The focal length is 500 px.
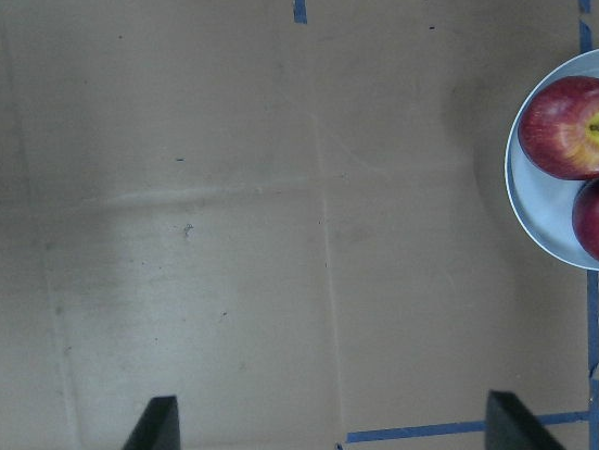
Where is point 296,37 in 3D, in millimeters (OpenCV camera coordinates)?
(-2, -156, 421)

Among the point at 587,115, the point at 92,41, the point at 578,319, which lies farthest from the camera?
the point at 578,319

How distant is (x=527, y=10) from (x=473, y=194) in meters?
0.16

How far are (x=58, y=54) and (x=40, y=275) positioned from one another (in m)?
0.19

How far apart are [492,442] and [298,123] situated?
329 mm

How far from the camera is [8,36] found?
16.44 inches

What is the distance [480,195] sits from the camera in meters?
0.44

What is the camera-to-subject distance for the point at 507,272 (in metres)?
0.45

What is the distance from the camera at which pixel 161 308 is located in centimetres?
45.1

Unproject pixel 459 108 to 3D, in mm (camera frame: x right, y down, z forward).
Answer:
(136, -99, 430)

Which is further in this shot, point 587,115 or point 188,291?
point 188,291

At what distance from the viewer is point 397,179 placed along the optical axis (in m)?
0.44

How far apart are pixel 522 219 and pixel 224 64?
282 millimetres

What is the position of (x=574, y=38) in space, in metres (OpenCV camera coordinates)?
(0.230, -0.156, 0.423)

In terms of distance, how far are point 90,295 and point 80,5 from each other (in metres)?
0.25

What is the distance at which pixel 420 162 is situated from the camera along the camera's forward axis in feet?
1.43

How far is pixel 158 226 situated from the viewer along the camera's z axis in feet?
1.45

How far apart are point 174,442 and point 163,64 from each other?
0.35m

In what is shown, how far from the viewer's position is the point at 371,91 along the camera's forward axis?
428 millimetres

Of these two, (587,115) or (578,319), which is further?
(578,319)

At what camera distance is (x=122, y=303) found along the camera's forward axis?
0.45m

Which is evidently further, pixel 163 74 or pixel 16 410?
pixel 16 410

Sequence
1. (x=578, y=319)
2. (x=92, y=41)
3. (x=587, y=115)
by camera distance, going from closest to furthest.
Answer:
1. (x=587, y=115)
2. (x=92, y=41)
3. (x=578, y=319)
